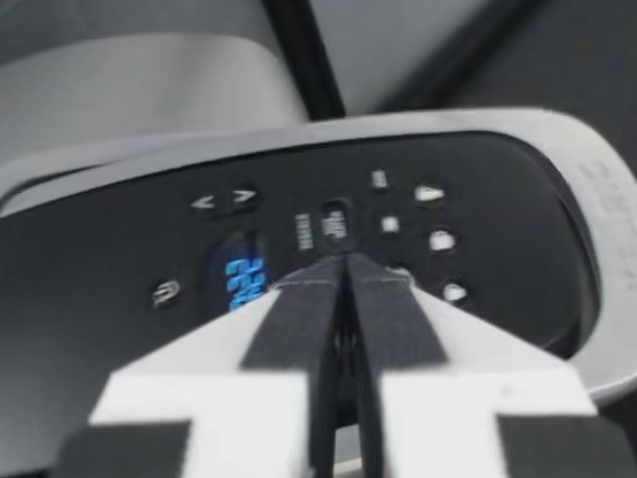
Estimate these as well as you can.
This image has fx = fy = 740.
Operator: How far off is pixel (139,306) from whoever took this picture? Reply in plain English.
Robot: Measured from the camera, pixel (139,306) is 20.3cm away.
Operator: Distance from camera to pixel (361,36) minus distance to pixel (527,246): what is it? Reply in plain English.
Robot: In this image, pixel (361,36) is behind pixel (527,246) by roughly 28.3cm.
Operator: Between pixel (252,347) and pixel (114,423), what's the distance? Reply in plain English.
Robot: distance from pixel (252,347) to pixel (114,423) is roughly 1.8cm
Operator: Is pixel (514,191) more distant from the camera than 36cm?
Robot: no
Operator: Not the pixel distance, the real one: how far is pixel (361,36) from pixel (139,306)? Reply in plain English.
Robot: Pixel (139,306) lies at a distance from pixel (361,36) of about 33.0cm.
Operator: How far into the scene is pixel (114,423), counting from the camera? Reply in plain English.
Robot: Judging by eye, pixel (114,423) is 6.1cm from the camera.
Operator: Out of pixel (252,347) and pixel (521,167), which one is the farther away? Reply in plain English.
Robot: Of pixel (252,347) and pixel (521,167), the more distant from the viewpoint is pixel (521,167).
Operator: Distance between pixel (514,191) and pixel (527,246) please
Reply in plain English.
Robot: The vector from pixel (514,191) to pixel (527,246) has a length of 1.8cm.
